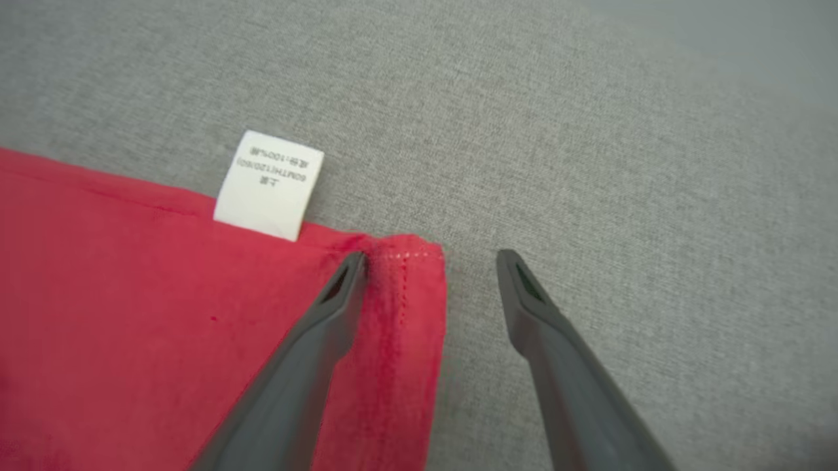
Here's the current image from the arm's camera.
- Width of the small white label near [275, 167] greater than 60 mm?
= no
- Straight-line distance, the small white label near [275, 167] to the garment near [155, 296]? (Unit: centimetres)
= 5.5
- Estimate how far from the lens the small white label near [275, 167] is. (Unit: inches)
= 4.2
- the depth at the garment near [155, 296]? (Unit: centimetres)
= 9.8
